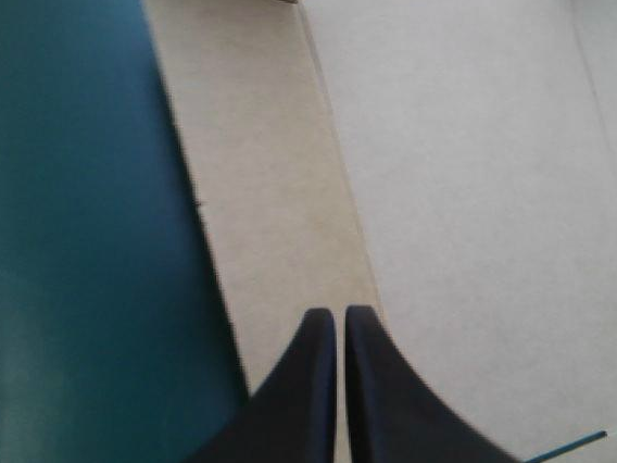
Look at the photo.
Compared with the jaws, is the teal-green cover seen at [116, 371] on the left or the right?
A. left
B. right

A.

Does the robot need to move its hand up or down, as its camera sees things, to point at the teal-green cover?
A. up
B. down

B.

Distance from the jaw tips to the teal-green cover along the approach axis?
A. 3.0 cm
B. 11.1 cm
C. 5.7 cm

B.

